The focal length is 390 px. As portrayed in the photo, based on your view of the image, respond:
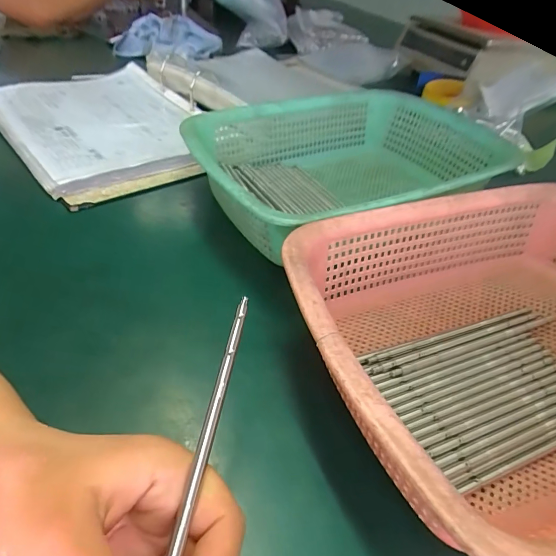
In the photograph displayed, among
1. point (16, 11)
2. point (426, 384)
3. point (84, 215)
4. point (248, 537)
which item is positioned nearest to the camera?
point (248, 537)

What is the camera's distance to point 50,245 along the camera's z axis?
0.366 m

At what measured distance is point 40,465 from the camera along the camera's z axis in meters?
0.143

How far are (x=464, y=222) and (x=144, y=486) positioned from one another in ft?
0.969

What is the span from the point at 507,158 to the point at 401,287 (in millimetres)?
165

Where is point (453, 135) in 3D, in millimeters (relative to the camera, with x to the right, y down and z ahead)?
(197, -159, 442)

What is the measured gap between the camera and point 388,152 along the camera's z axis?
51.1cm

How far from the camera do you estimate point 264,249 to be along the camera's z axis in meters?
0.342

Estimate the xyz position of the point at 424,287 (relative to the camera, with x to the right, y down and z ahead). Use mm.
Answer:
(128, 9, 345)

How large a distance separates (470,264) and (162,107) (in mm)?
460

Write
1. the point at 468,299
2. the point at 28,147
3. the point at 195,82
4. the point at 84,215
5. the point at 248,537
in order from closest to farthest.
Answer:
the point at 248,537 → the point at 468,299 → the point at 84,215 → the point at 28,147 → the point at 195,82

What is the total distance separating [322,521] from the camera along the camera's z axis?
0.669 ft

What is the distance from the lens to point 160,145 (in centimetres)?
47.4

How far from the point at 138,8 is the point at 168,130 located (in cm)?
65.6

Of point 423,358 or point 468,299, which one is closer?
point 423,358

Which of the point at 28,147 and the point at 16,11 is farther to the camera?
the point at 16,11

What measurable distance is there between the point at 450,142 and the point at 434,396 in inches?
12.47

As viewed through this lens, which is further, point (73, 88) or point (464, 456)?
point (73, 88)

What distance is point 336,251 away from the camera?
28.7 centimetres

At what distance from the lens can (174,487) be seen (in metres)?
0.152

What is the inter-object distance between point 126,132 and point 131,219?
15.3cm

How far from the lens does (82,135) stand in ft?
1.537

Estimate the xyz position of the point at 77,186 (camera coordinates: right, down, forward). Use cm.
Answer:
(-20.1, -9.2, 39.5)
